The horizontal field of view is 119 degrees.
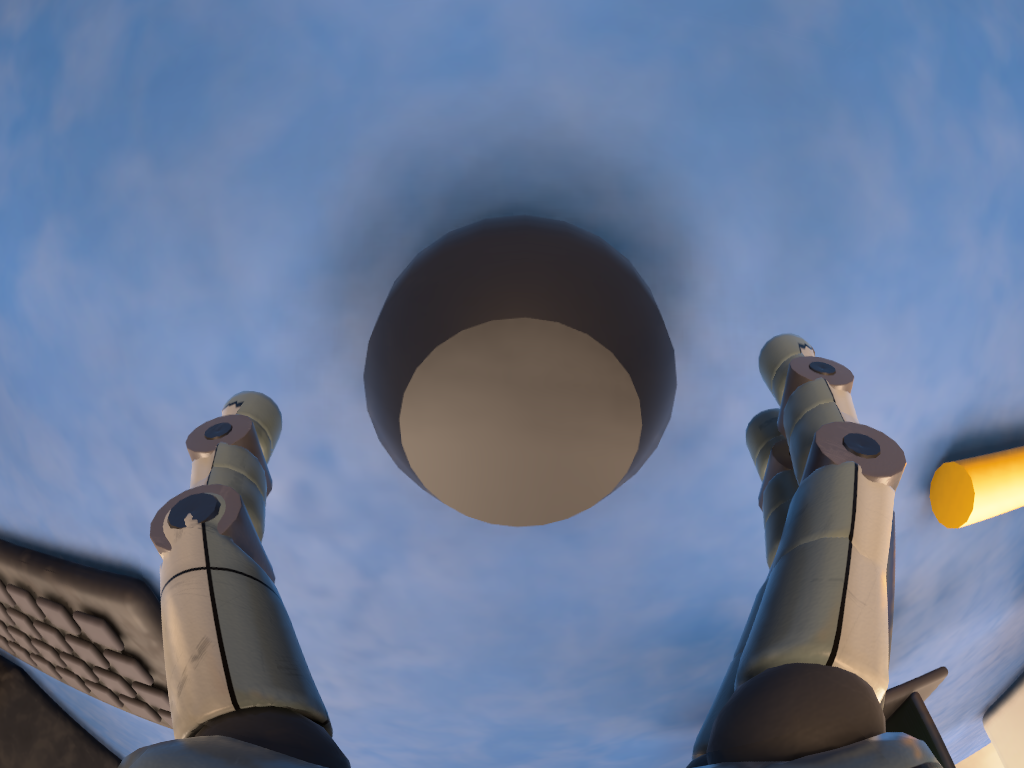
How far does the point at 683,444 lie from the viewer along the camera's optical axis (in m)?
0.18

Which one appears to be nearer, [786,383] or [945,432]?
[786,383]

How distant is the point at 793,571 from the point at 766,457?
72 millimetres

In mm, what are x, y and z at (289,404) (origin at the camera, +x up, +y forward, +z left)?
(-8, 179, 87)

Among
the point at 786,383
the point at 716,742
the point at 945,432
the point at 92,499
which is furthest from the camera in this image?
the point at 92,499

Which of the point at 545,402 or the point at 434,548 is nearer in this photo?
the point at 545,402

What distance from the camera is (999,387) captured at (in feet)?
0.57

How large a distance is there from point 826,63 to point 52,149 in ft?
1.01

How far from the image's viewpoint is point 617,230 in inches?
5.93

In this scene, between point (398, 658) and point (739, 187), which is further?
point (398, 658)

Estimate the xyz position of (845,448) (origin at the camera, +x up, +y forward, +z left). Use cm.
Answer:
(-1.1, 6.7, -5.4)

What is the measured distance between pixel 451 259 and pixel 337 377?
0.261ft

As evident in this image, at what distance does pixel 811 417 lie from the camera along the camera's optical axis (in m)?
0.08

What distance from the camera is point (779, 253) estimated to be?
15.2 cm

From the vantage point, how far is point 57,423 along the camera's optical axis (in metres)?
0.19

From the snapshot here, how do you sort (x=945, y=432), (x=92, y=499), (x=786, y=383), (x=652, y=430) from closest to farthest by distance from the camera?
(x=786, y=383)
(x=652, y=430)
(x=945, y=432)
(x=92, y=499)

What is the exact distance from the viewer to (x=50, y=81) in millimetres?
115

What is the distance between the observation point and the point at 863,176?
13.7cm

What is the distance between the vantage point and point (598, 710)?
11.01 inches

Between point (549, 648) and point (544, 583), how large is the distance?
5.7cm

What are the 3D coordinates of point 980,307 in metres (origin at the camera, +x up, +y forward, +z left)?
(0.036, 0.155, -0.220)

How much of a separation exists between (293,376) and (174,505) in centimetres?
10.2

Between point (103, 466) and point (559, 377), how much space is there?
0.25 metres
